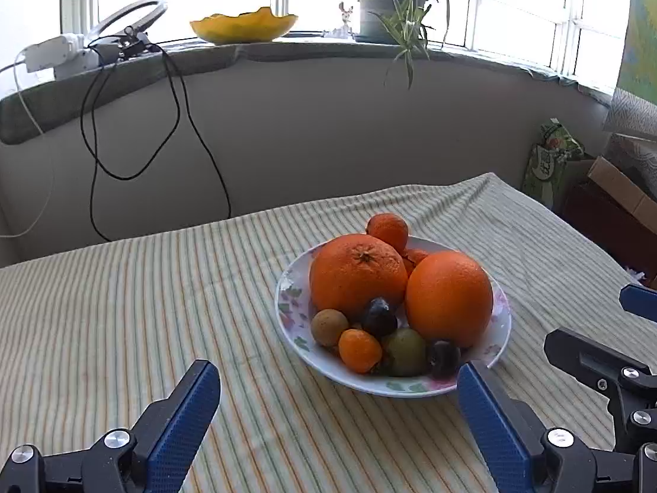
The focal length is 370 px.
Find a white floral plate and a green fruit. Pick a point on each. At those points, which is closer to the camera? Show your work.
White floral plate: pixel (291, 299), depth ≈ 26.9 cm
Green fruit: pixel (403, 348), depth ≈ 22.3 cm
Comparison: 22.3 < 26.9
Answer: green fruit
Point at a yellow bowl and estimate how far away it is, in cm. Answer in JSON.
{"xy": [252, 26], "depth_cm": 47.5}
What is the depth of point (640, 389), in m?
0.091
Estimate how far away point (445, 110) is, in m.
0.672
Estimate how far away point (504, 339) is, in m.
0.232
